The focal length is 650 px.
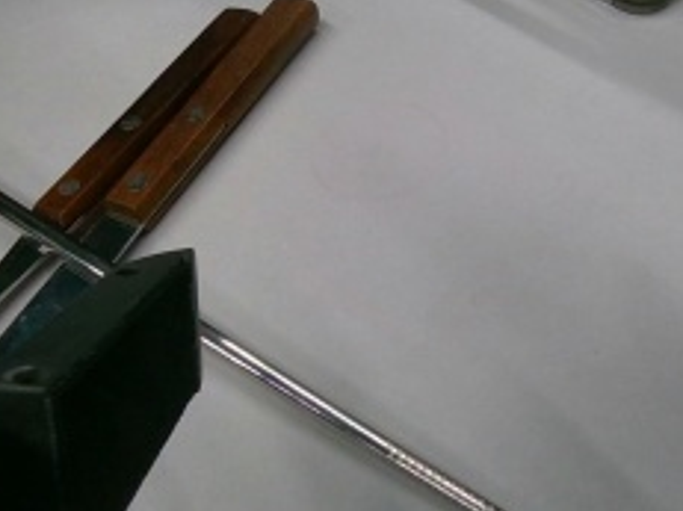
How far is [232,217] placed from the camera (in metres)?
0.176

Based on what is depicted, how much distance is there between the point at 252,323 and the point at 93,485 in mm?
86

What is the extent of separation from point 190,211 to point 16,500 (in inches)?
4.80

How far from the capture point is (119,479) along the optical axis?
74mm

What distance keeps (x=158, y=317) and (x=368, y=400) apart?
0.066 meters

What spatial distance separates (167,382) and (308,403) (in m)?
0.058

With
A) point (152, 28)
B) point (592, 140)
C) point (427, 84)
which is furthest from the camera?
point (152, 28)

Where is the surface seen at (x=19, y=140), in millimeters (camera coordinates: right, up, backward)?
(-103, 37, -214)

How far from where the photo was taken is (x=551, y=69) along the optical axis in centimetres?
18.7

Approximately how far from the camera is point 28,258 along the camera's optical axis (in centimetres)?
17.3

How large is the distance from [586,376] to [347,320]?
0.054 metres

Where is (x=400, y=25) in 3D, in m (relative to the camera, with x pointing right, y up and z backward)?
(0.020, 0.078, -0.214)

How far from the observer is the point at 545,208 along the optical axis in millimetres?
158

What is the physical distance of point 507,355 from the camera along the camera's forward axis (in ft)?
0.449

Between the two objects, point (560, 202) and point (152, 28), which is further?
point (152, 28)

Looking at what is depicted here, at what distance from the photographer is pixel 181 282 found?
0.091 m

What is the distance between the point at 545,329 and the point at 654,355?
2.3cm

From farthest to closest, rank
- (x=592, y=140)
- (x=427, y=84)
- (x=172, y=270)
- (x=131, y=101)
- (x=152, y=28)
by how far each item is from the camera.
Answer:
1. (x=152, y=28)
2. (x=131, y=101)
3. (x=427, y=84)
4. (x=592, y=140)
5. (x=172, y=270)

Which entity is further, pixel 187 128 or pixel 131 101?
pixel 131 101

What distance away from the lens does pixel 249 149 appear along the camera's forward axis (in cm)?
19.1

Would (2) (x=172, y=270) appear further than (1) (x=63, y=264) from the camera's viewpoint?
No

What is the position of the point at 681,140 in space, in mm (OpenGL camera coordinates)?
(90, 30, -162)

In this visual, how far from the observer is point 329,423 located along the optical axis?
0.136 metres
